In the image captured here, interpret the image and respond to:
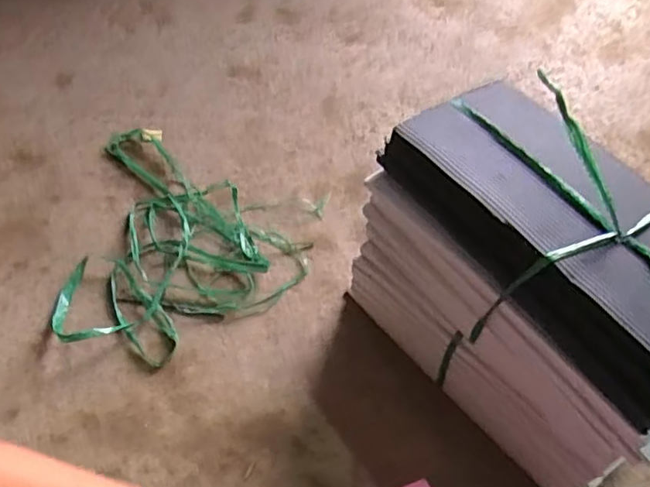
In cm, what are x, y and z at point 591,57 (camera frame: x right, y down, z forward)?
(44.6, -31.0, 105.5)

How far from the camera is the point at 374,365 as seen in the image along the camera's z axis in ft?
2.006

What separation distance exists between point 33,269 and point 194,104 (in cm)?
33.4

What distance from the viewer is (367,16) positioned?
3.470 ft

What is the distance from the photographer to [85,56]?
0.879 meters

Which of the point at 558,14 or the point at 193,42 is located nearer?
the point at 193,42

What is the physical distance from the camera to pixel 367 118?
0.904m

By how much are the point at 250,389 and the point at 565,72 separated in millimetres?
754

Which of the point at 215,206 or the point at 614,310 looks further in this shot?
the point at 215,206

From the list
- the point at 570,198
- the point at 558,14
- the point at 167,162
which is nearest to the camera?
the point at 570,198

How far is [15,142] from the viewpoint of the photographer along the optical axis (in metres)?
0.764

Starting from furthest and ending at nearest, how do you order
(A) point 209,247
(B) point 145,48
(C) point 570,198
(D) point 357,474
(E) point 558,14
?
(E) point 558,14, (B) point 145,48, (A) point 209,247, (D) point 357,474, (C) point 570,198

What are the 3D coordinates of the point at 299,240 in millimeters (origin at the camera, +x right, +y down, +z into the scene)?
(-32, -3, 725)

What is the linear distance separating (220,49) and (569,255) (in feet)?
2.250

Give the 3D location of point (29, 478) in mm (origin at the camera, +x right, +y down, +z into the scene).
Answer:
(-151, 120, 286)

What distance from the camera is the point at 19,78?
0.838 meters

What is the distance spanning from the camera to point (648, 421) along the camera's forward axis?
0.393m

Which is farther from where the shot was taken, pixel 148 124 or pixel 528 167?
pixel 148 124

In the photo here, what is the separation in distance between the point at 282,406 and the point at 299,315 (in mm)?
110

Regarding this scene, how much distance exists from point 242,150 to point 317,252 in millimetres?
195

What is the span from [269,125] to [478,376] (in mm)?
474

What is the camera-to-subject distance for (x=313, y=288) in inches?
26.69

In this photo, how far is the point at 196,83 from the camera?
889 millimetres
